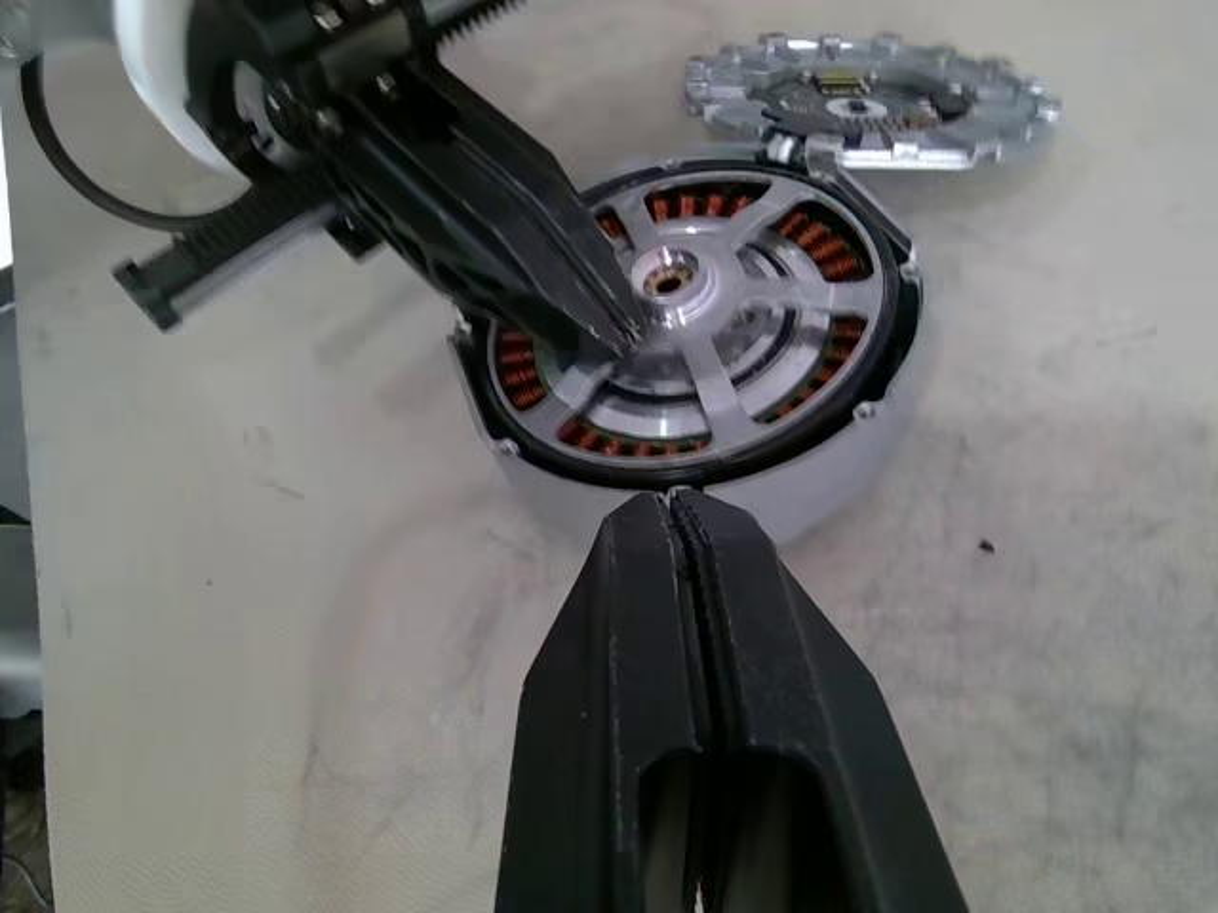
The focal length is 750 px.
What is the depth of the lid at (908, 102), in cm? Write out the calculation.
Actual size ~ 10.2 cm
Opposite edges: (687, 102), (1060, 102)
Size in pixels = 1060 - 687 = 373 px
Distance from the camera = focal length * actual size / size in pixels = 750 * 10.2 / 373 = 20.5 cm
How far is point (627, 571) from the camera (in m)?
0.076
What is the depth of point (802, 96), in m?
0.215
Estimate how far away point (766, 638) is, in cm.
6.6
